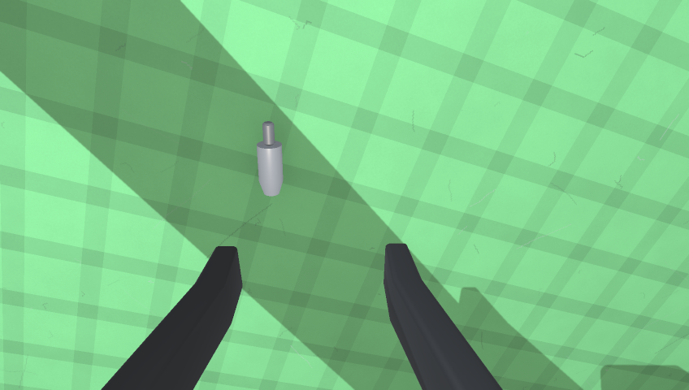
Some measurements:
The camera is separated from the plug at (270,161) by 19.8 cm.
Weighing the spot at (570,222) against the spot at (95,19) for camera distance, the nearer is the spot at (95,19).
Judging by eye, the spot at (241,166) is 21.1 cm from the camera.
The camera depth at the spot at (119,176) is 20.7 cm.
